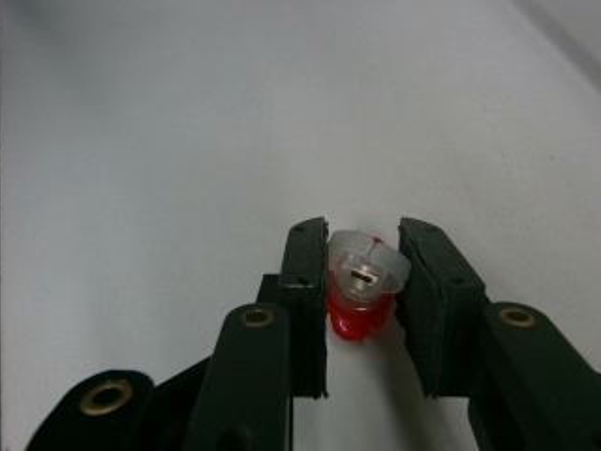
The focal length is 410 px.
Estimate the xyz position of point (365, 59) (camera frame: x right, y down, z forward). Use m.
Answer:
(0.026, -0.067, 0.163)

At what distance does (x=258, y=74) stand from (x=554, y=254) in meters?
0.13

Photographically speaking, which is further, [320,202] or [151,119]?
[151,119]

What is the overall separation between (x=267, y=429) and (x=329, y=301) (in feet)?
0.15

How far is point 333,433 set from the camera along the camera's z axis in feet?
0.34

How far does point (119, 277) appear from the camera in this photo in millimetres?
133

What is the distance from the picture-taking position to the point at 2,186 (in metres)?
0.16

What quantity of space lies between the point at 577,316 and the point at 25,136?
203 millimetres

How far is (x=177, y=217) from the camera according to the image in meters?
0.14

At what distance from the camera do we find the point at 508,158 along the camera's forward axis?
133 millimetres

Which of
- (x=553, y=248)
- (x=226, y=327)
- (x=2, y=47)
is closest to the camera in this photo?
(x=226, y=327)

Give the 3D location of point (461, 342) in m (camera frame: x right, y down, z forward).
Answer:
(0.029, 0.022, 0.073)

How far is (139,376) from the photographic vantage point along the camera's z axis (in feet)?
0.20

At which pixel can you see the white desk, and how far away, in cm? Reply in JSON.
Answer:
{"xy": [166, 141], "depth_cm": 15.6}

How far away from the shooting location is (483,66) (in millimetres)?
153

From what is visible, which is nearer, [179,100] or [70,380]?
[70,380]

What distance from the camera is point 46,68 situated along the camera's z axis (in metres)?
0.18
